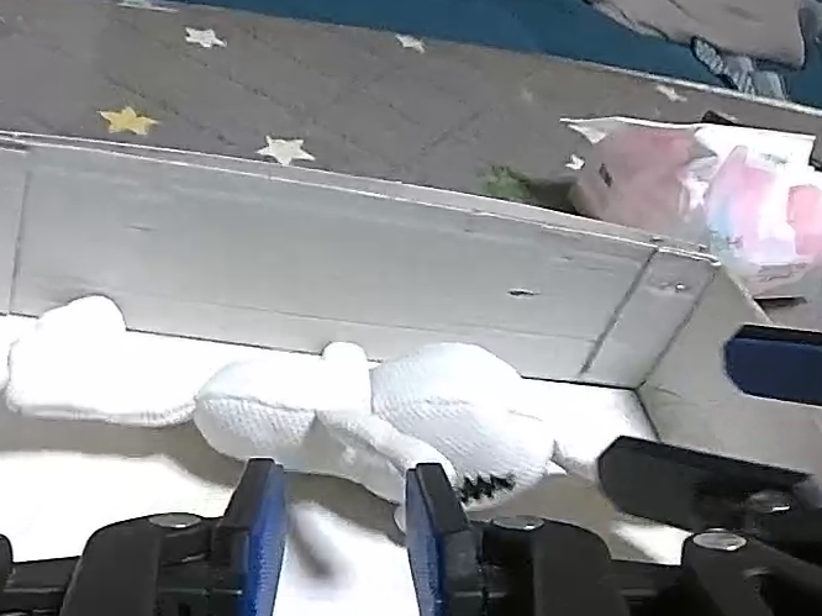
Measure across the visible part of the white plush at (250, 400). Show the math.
Actual size ≈ 15.8 cm
Edge pixels: (8, 369), (559, 441)
Size in the image = sqrt((559 - 8)^2 + (441 - 369)^2) = 556 px
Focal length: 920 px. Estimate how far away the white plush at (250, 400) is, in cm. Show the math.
Distance = focal length * actual size / size in the image = 920 * 15.8 / 556 = 26.1 cm
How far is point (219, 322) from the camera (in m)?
0.302
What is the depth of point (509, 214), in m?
0.298
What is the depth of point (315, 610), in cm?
23.7
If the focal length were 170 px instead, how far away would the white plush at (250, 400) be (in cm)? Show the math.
Distance = focal length * actual size / size in the image = 170 * 15.8 / 556 = 4.8 cm
